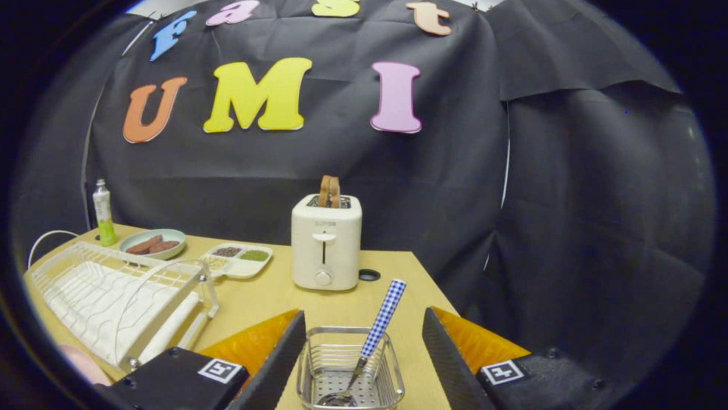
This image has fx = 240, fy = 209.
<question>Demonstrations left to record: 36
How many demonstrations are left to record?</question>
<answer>There are 36 demonstrations left to record.</answer>
<question>Which has the lower depth value, point x=393, y=77 or the toaster at x=326, y=242?</question>
<answer>The toaster at x=326, y=242</answer>
<question>The worktop at x=303, y=304 is less than 100 millimeters from camera, true? True or false?</question>
<answer>False</answer>
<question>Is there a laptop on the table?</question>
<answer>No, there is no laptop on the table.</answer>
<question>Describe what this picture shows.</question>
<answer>A gripper reaches over a light wooden table set with kitchen items, in front of a black cloth backdrop with colourful letters.</answer>
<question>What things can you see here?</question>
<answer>Toaster, bread, wire basket, utensil, dish rack, bottle, plates, letters, gripper</answer>
